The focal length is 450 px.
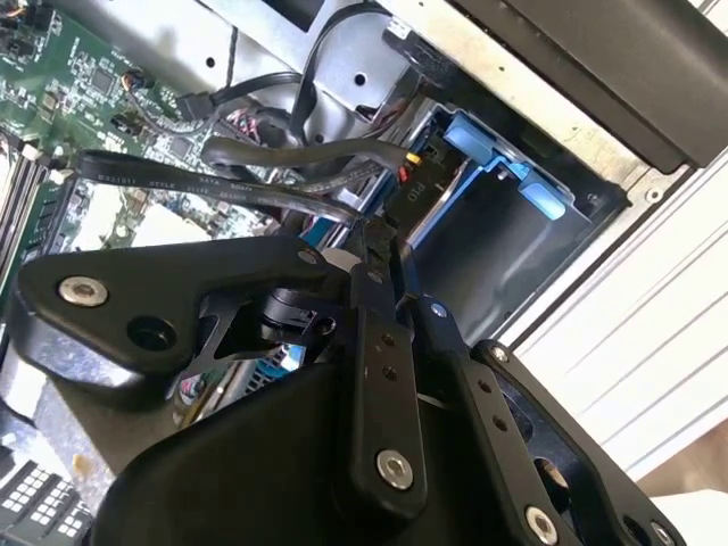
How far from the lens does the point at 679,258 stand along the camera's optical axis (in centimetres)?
31.6

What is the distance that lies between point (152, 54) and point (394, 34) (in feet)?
0.66

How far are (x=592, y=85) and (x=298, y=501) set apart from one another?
129mm

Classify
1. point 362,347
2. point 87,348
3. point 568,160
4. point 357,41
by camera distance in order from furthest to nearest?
point 357,41, point 568,160, point 362,347, point 87,348

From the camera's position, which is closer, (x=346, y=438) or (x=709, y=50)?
(x=346, y=438)

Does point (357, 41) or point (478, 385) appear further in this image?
point (357, 41)

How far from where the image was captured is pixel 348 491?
0.200 ft

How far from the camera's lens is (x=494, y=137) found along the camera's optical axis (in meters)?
0.15

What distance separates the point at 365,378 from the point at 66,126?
0.31 metres

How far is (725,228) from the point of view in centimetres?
30.5

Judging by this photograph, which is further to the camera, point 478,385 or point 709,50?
point 709,50

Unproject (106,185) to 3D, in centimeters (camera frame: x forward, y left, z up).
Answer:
(30.6, 17.5, 5.9)

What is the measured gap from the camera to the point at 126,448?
0.204 feet

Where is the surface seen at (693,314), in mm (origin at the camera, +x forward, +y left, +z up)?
(332, -246, -32)

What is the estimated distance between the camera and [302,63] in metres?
0.20

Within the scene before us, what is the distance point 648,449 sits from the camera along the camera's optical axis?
0.39 metres

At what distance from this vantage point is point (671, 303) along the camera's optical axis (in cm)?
32.9

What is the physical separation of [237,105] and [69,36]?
0.11 m

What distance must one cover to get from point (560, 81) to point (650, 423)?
36.1 cm

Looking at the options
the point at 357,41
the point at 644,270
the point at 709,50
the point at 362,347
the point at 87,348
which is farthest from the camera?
the point at 644,270

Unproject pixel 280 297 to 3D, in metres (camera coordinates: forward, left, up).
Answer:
(0.101, 0.018, -0.006)

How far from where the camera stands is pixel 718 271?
0.32 m

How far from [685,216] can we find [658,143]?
0.720 ft
